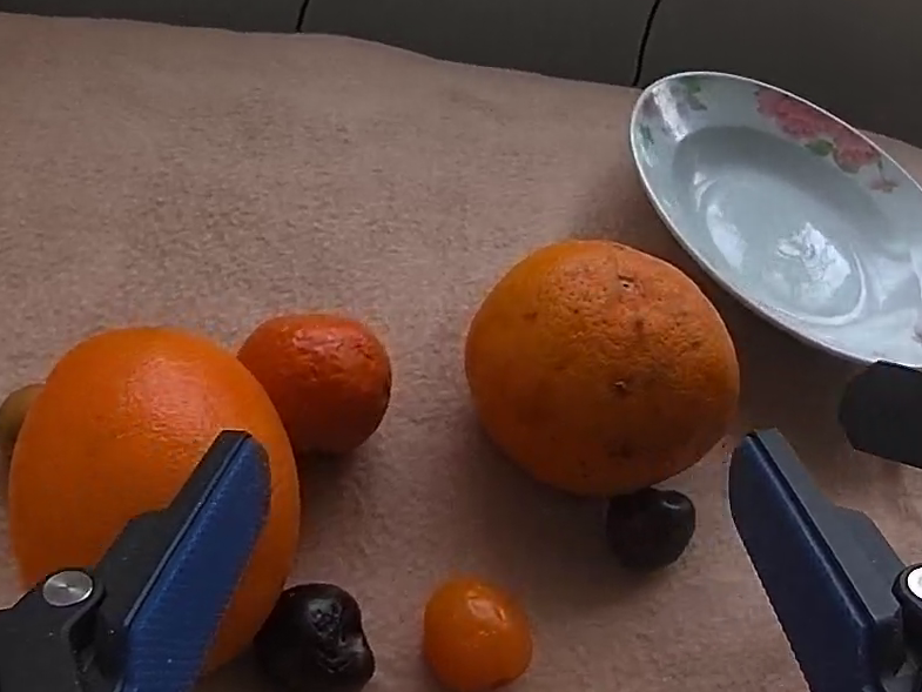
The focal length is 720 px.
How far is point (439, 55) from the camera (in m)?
0.486
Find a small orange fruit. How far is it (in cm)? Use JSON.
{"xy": [476, 636], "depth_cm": 14.1}
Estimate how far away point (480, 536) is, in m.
0.180
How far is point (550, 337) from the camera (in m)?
0.173
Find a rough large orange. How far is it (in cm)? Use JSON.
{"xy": [603, 365], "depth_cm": 16.8}
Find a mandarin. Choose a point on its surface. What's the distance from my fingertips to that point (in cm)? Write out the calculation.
Where the fingertips would meet: at (501, 436), depth ≈ 13.1 cm
Mandarin: at (317, 383), depth ≈ 16.5 cm
Forward = object depth − fingertip depth = 16.5 − 13.1 = 3.4 cm
Right of the fingertips ≈ -4.4 cm
Down from the fingertips ≈ -0.3 cm
Distance = √(forward² + right² + down²) = √(3.4² + (-4.4)² + (-0.3)²) = 5.6 cm
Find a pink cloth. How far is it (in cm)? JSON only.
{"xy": [165, 172], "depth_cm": 23.6}
